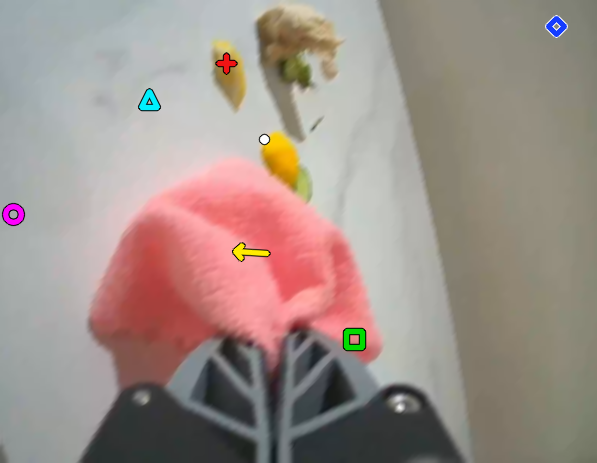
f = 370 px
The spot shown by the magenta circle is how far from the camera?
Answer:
9.9 centimetres.
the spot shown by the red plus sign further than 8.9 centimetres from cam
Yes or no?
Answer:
Yes.
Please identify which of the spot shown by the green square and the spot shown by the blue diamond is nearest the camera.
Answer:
The spot shown by the green square.
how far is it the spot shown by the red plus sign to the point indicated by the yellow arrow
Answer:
13.7 centimetres.
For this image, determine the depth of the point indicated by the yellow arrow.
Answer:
11.7 centimetres.
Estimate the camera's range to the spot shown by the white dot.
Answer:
24.1 centimetres.
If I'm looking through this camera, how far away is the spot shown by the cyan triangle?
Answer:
15.5 centimetres.
